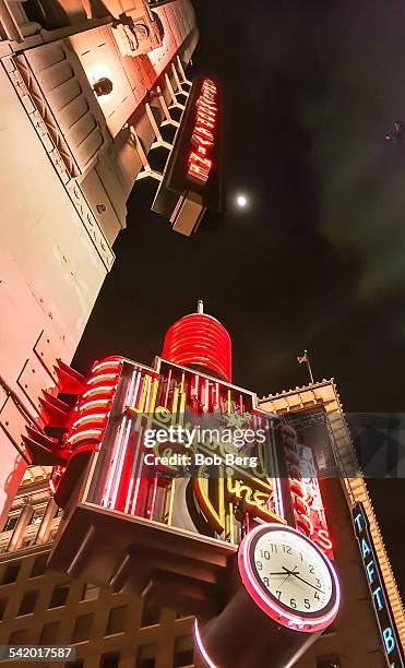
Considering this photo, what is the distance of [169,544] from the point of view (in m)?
7.59

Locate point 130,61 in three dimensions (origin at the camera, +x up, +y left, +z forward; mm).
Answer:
(9828, 2600, 18016)

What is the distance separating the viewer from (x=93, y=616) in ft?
107

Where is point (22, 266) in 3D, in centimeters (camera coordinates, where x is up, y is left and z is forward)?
(132, 355, 984)

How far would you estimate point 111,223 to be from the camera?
48.1 ft

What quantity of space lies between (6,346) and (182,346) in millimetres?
5844

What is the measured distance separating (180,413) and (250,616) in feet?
13.6

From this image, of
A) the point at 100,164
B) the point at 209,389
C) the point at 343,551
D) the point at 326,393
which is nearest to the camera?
the point at 209,389

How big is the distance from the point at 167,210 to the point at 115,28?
22.4 feet

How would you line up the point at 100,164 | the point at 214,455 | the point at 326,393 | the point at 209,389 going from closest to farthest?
1. the point at 214,455
2. the point at 209,389
3. the point at 100,164
4. the point at 326,393

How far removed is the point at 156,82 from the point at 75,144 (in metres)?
10.5

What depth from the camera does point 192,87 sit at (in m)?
23.6

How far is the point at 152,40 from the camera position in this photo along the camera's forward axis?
18062 mm

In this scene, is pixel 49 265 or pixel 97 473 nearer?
pixel 97 473

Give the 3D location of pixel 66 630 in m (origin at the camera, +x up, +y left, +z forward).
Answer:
(-19.05, 8.77, 32.09)

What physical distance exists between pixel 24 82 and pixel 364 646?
93.3ft

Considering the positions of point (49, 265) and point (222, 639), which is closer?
point (222, 639)

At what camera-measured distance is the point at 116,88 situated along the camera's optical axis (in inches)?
653

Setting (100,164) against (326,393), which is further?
(326,393)

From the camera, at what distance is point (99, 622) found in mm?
32031

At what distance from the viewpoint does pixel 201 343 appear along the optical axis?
543 inches

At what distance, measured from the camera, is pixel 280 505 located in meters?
9.55

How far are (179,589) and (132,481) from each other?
5.99 ft
